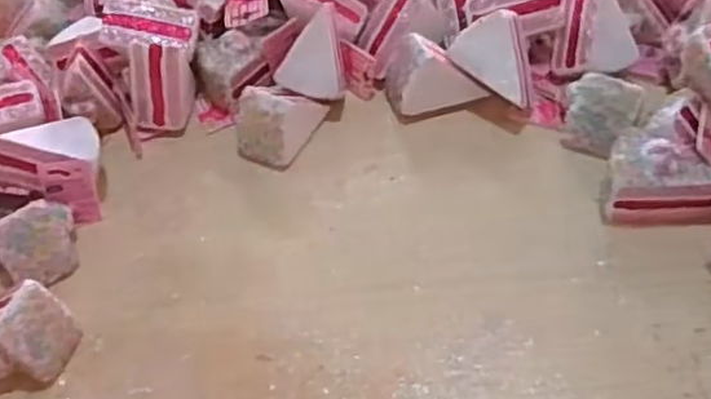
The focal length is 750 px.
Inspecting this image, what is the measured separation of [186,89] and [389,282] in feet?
0.925

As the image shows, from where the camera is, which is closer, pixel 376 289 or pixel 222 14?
pixel 376 289

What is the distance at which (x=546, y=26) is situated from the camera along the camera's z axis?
2.390 ft

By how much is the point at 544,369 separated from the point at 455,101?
0.264 meters

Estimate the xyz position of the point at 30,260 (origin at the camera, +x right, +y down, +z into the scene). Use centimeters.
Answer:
(-26.2, 4.9, 58.9)

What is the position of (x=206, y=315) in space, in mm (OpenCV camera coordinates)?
(-119, 92, 589)

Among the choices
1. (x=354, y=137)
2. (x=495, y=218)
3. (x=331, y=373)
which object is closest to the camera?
(x=331, y=373)

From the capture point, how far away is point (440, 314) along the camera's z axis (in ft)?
1.905

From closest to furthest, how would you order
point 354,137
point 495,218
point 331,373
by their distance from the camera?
point 331,373, point 495,218, point 354,137

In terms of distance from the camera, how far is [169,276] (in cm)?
62.0

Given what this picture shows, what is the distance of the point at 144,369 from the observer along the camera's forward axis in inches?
22.18

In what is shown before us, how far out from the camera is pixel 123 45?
67.7cm

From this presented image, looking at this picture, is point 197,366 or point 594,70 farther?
point 594,70

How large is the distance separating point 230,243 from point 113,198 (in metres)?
0.131

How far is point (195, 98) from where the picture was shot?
75.0cm

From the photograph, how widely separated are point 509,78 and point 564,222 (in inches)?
5.68

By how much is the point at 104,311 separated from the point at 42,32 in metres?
0.350

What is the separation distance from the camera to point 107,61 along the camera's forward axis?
0.722m

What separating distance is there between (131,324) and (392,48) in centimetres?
35.7

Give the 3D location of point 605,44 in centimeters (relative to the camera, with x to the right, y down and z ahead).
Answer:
(22.9, -14.3, 69.4)

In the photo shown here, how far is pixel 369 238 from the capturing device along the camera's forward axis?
0.634 m

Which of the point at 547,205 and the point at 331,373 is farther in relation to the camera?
the point at 547,205

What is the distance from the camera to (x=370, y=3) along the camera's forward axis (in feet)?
2.550
